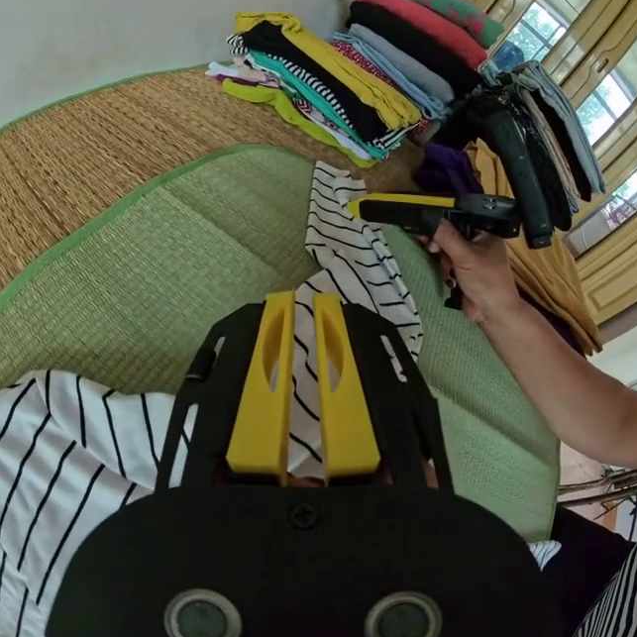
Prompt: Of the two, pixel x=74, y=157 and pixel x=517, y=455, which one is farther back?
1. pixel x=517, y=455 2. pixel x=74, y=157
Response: 1

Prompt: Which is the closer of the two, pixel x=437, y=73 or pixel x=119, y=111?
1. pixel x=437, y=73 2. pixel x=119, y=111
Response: 2

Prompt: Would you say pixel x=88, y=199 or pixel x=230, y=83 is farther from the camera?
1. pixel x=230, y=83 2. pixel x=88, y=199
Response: 1

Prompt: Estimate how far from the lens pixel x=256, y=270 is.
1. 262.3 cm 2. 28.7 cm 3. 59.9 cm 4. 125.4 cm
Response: 2

